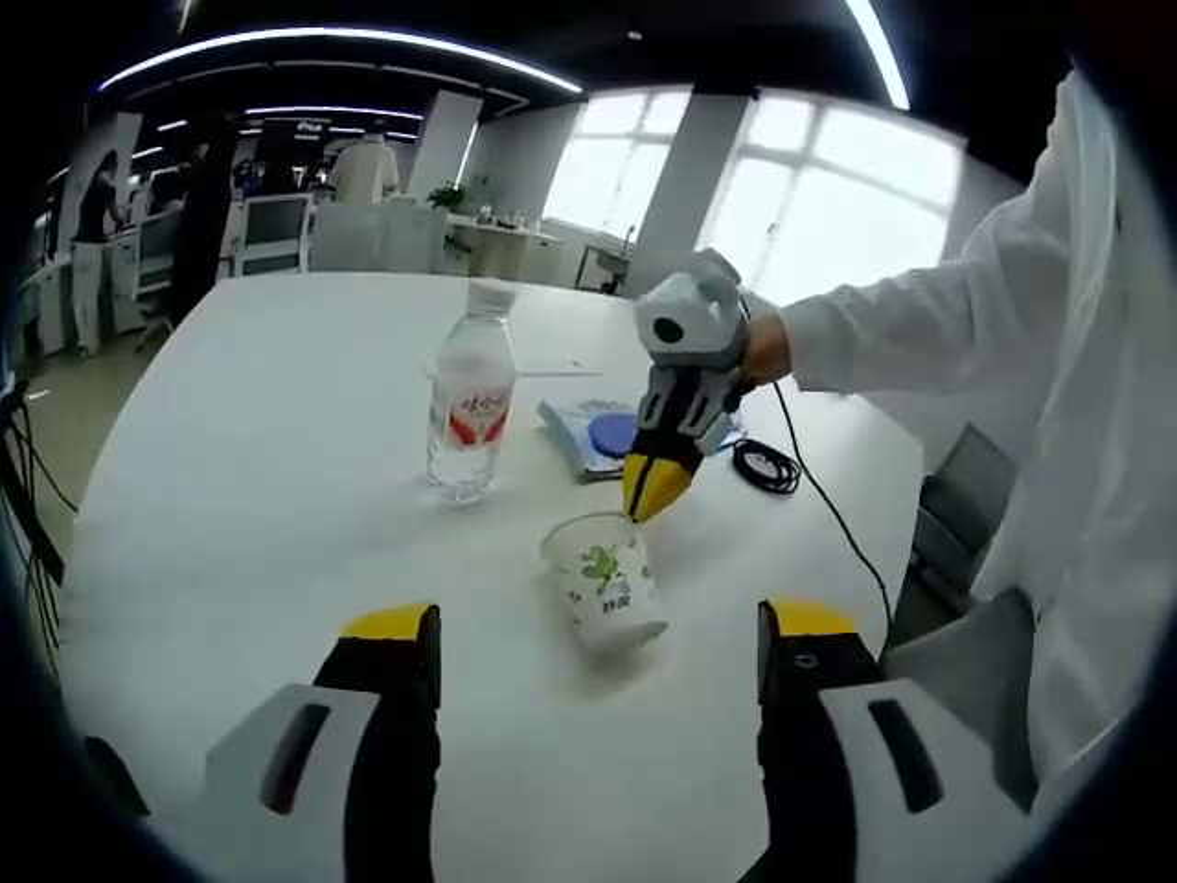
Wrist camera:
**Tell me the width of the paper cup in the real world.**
approximately 5.7 centimetres

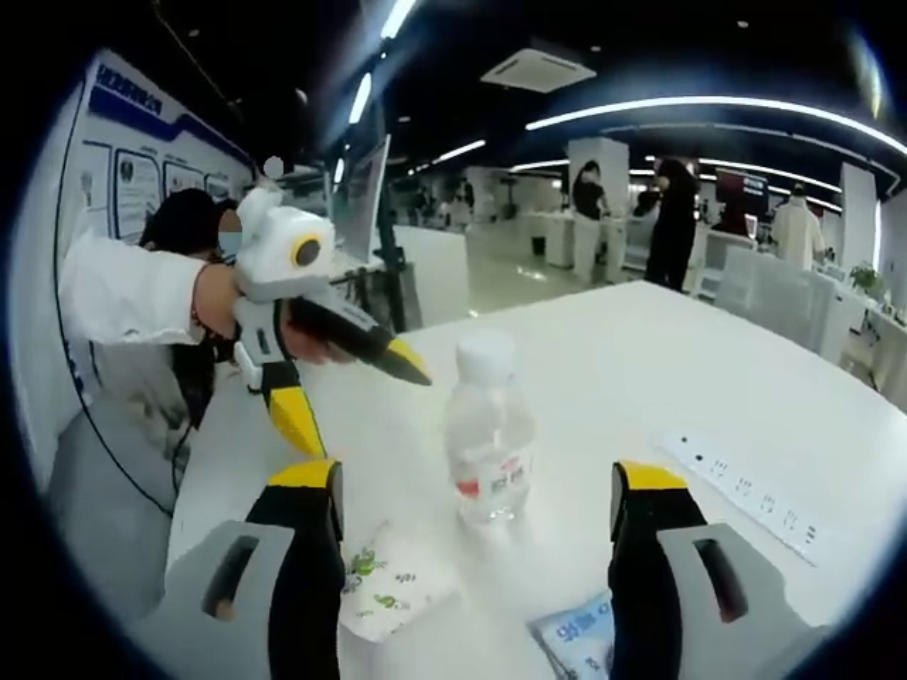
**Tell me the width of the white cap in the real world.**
approximately 3.0 centimetres

